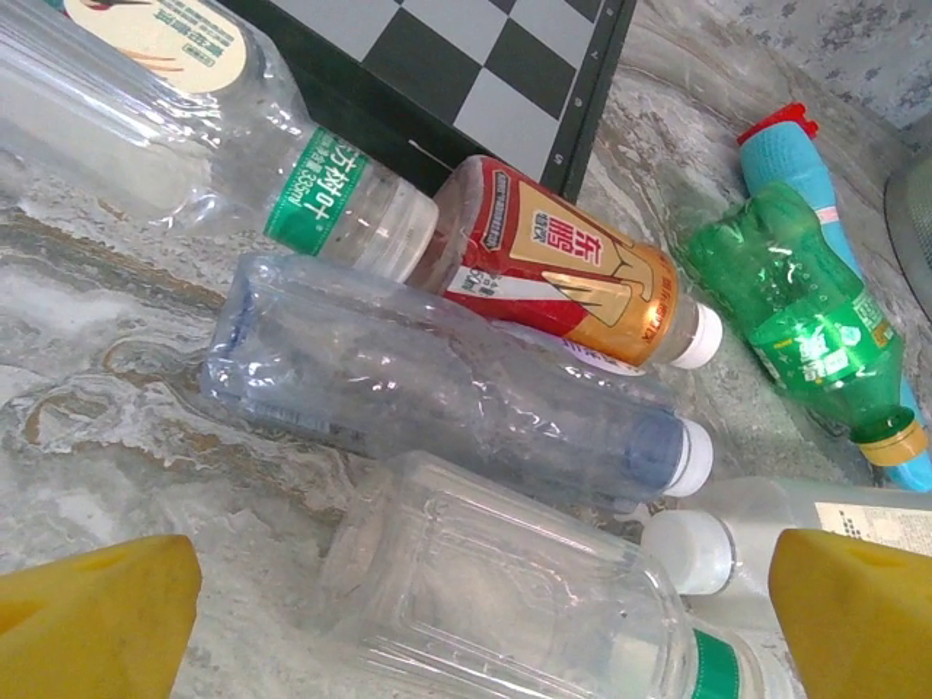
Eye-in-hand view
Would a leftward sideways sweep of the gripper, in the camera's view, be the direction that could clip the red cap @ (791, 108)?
no
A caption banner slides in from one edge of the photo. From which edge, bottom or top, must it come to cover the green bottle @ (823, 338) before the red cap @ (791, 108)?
bottom
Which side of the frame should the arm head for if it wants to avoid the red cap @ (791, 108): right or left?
left
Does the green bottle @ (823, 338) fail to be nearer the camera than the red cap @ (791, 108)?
no
